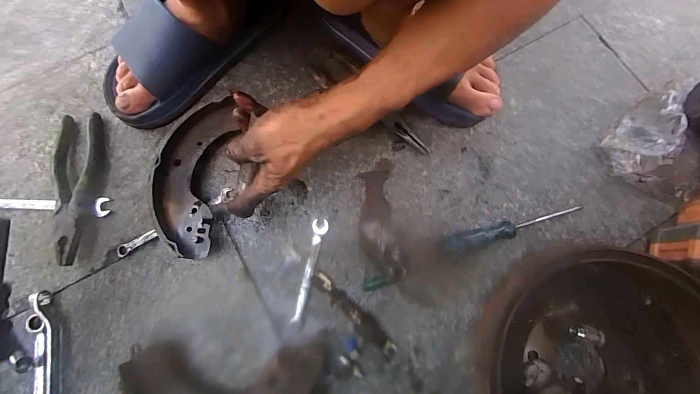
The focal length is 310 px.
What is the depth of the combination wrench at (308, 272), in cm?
37.6
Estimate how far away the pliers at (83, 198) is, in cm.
39.8
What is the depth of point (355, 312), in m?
0.35
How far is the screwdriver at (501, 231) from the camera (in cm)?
38.3
